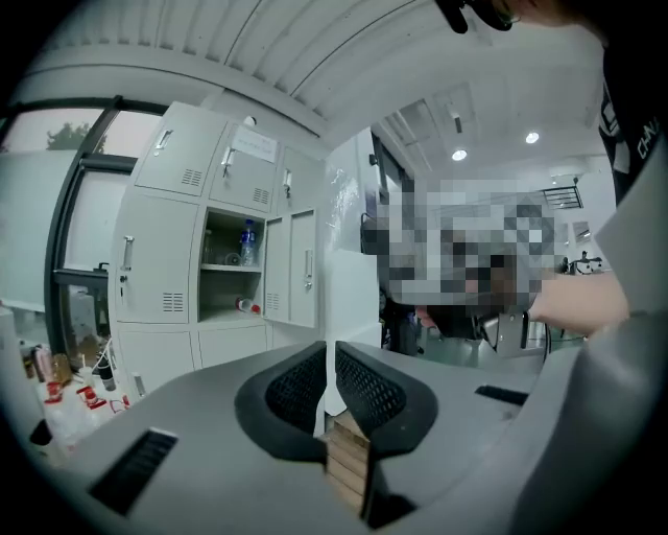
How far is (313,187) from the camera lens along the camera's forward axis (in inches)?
33.92

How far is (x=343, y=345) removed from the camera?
3.88 inches

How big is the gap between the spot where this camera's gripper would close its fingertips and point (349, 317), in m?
0.864

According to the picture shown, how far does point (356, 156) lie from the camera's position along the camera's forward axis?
6.716 feet

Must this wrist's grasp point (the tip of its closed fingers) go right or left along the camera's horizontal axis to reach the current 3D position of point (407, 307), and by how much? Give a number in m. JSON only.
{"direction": "right", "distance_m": 0.736}

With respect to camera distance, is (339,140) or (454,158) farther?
(454,158)

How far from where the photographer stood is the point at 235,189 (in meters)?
0.556

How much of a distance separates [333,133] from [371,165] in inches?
42.05

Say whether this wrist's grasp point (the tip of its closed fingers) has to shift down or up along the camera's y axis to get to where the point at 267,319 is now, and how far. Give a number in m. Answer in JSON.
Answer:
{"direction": "down", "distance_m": 0.173}

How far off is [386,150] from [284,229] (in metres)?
4.908

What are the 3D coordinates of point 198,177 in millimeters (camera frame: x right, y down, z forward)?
(-513, -342, 447)

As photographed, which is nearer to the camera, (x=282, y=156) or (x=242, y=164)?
(x=242, y=164)

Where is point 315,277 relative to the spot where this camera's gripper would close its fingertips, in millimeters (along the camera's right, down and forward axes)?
(-67, -15, 427)

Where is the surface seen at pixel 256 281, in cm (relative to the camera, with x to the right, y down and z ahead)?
(-38.1, 7.6, 73.6)

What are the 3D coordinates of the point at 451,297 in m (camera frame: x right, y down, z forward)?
(0.109, 0.028, 0.124)

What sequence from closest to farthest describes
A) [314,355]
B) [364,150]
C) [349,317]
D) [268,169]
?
[314,355] < [268,169] < [349,317] < [364,150]

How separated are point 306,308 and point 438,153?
21.463 ft

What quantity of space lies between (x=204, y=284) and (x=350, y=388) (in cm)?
95.3

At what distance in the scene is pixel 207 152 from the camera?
458 mm

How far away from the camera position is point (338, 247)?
103.6 cm

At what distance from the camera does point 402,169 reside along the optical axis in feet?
15.109

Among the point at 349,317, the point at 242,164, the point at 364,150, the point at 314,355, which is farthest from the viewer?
the point at 364,150

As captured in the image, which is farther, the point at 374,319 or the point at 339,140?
the point at 339,140

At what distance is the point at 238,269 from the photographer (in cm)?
56.8

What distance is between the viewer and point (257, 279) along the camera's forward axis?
2.390 ft

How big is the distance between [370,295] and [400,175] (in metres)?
4.970

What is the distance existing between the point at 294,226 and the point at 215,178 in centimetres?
38.7
